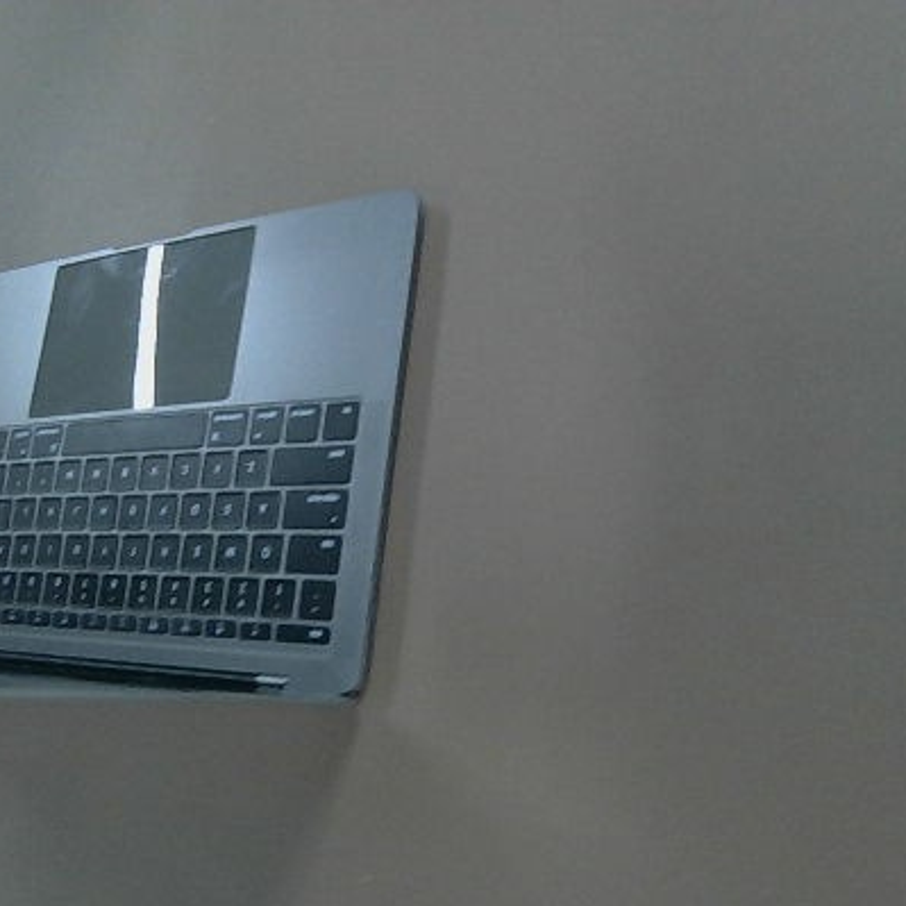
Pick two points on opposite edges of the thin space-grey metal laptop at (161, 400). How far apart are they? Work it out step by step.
True size ≈ 21.4 cm
Opposite edges: (127, 683), (181, 234)
Apparent size = √((181 - 127)² + (683 - 234)²) = 452 px
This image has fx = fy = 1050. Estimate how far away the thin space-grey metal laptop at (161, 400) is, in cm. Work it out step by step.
Distance = focal length · true size / apparent size = 1050 · 21.4 / 452 = 49.7 cm
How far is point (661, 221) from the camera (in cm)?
37.9
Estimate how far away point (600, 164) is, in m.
0.398
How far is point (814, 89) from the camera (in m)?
0.359
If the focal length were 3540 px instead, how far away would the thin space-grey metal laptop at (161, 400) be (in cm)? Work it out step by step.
Distance = focal length · true size / apparent size = 3540 · 21.4 / 452 = 167.6 cm
